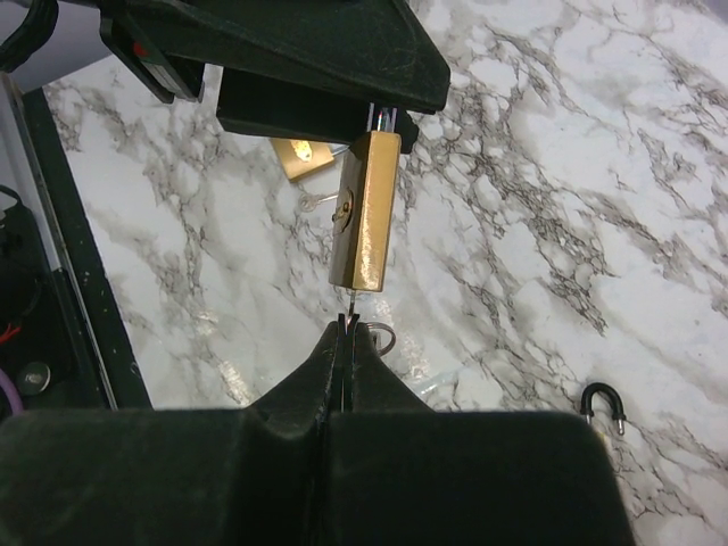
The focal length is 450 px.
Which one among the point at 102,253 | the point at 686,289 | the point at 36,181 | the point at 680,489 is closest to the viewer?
the point at 680,489

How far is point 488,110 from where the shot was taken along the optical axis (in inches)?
18.37

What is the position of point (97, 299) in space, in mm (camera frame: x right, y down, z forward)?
(-263, 24, 432)

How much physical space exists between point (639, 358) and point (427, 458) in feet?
1.36

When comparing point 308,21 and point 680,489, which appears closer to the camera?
point 308,21

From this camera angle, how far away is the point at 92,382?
40.2 cm

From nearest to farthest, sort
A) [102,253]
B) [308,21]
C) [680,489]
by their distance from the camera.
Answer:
[308,21]
[680,489]
[102,253]

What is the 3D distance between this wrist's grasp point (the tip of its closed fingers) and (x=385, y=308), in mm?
257

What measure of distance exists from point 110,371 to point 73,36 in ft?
1.33

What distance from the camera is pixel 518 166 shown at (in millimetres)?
443

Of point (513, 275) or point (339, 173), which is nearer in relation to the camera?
point (513, 275)

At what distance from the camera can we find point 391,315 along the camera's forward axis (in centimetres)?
40.2

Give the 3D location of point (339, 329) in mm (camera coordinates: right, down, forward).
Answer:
(-8, 16, 137)

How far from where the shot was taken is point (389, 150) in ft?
0.42

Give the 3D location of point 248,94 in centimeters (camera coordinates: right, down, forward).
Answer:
(-4.5, -6.9, 16.9)

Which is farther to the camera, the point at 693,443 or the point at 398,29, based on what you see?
the point at 693,443

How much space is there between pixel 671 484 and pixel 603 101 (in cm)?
36.3

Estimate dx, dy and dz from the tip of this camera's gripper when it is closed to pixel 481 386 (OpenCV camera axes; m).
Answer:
(0.103, 0.074, 0.228)

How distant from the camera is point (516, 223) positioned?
42.3 centimetres

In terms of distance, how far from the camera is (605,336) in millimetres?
383

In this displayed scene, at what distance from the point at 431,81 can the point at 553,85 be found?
1.373ft

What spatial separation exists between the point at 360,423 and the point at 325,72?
10.4 centimetres

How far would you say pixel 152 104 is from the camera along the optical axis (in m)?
0.50

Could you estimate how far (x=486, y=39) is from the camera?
0.50 meters

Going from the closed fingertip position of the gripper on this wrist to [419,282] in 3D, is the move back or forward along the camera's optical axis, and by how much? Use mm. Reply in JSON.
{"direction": "forward", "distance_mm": 262}

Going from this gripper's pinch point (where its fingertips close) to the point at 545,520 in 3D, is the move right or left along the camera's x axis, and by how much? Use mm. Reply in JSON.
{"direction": "right", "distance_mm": 18}

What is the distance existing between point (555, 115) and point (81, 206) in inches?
19.92
